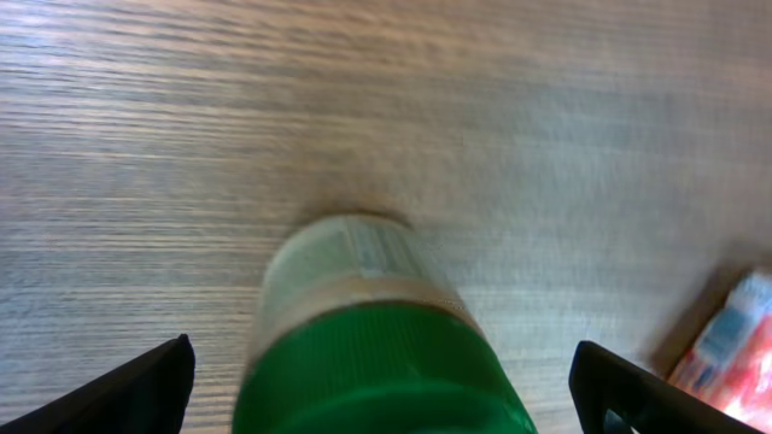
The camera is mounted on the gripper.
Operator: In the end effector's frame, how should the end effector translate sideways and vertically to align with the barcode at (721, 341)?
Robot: Right: 161 mm, down: 59 mm
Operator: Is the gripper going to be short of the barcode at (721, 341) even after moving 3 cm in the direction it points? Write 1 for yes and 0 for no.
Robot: 1
